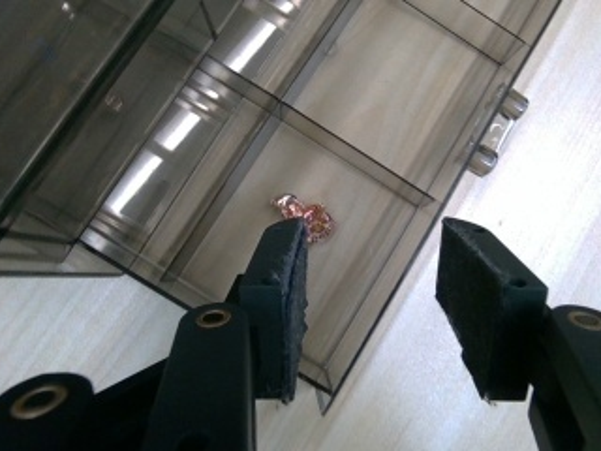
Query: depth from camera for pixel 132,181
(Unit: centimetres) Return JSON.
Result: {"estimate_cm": 16.1}
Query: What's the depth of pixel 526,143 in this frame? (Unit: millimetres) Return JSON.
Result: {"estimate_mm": 161}
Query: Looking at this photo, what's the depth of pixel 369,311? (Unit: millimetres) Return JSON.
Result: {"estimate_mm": 154}
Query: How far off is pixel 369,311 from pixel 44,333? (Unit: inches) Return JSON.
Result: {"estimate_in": 4.7}
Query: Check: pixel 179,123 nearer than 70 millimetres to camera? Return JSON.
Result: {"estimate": false}
